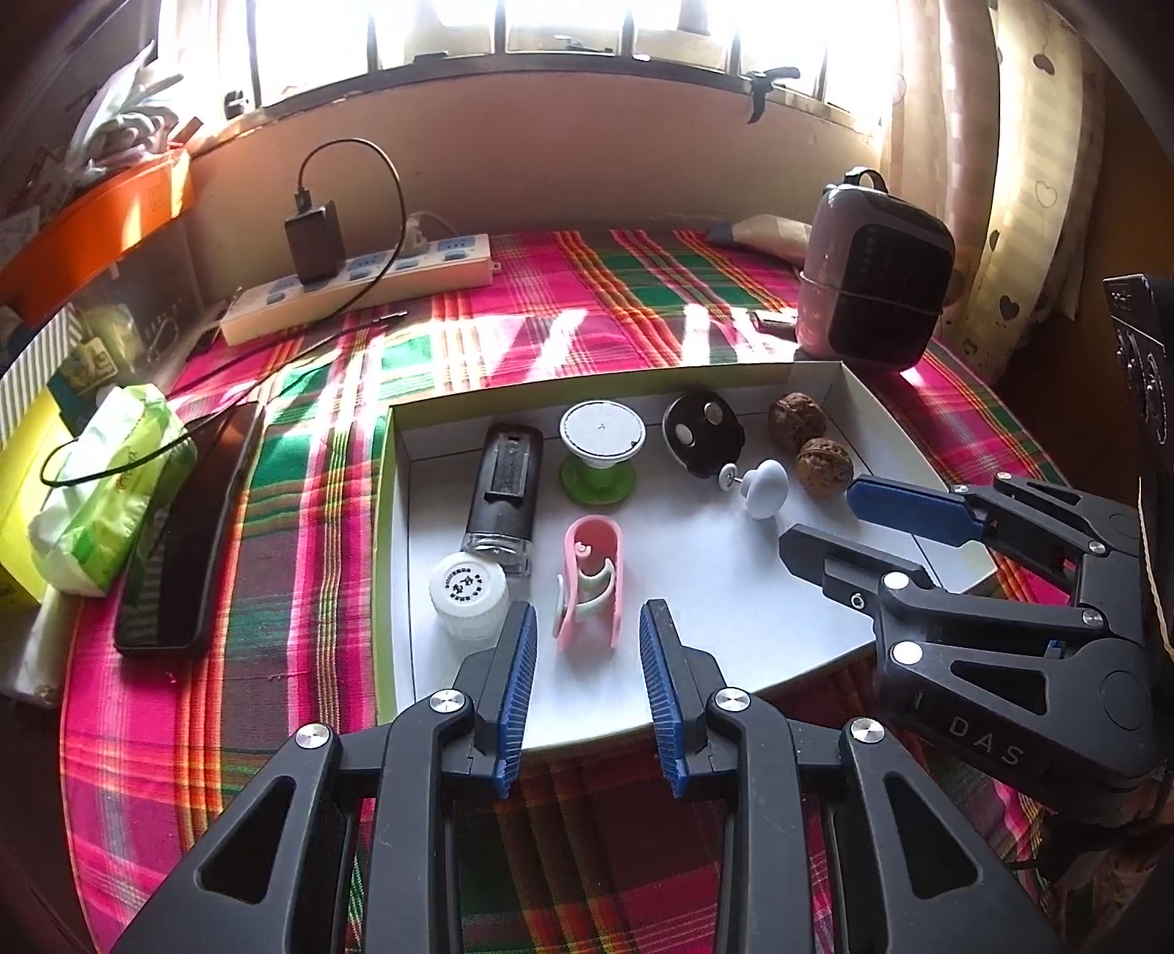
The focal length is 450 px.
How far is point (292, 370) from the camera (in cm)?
26.1
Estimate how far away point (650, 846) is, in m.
0.111
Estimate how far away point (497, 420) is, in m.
0.200
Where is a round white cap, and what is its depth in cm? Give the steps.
Position in the image: (467, 588)
Edge pixels: (457, 638), (478, 555)
Size in the image = √((478 − 457)² + (638 − 555)²) = 86 px
True size ≈ 3.0 cm
Depth = focal length × true size ÷ size in the image = 450 × 3.0 ÷ 86 = 15.7 cm
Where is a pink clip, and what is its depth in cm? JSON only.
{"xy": [593, 544], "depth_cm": 16.5}
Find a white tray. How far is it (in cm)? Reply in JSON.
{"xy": [695, 551], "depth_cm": 18.0}
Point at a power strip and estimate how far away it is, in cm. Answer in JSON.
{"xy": [458, 263], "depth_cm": 31.5}
